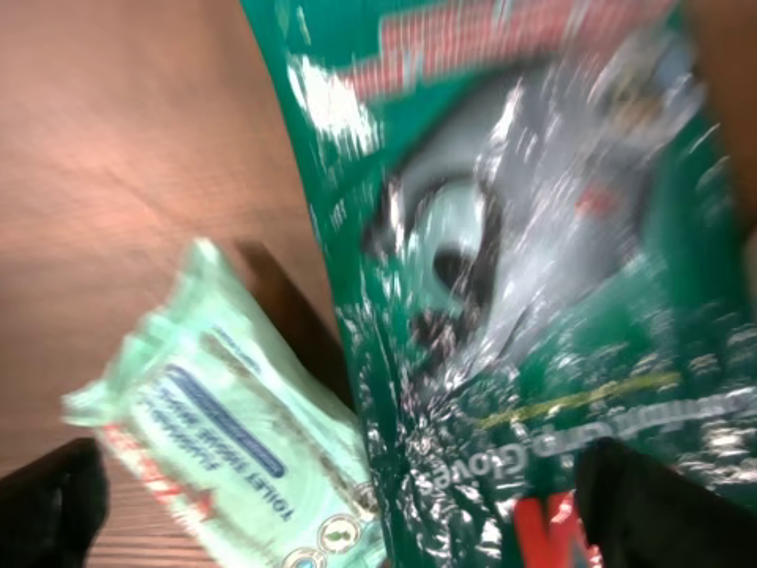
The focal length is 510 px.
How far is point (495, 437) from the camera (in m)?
0.165
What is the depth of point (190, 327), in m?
0.164
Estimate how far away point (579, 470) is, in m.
0.165
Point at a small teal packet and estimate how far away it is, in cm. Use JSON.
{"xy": [232, 434], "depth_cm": 16.3}
